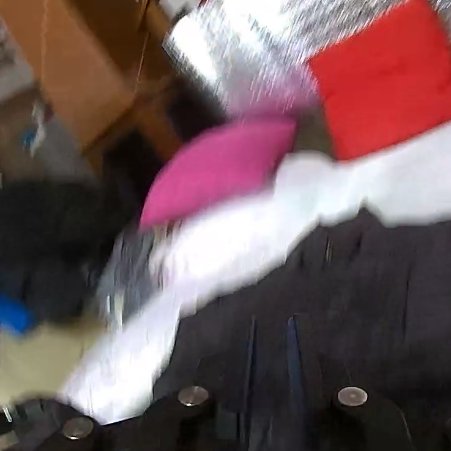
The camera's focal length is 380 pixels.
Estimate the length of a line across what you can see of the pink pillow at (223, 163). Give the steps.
Actual size ~ 41.0 cm
Endpoints: (150, 190), (293, 139)
Size in pixels = sqrt((293 - 150)**2 + (190 - 139)**2) = 152 px
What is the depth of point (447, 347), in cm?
28.3
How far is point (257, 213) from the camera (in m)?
0.836
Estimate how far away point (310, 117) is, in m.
1.188
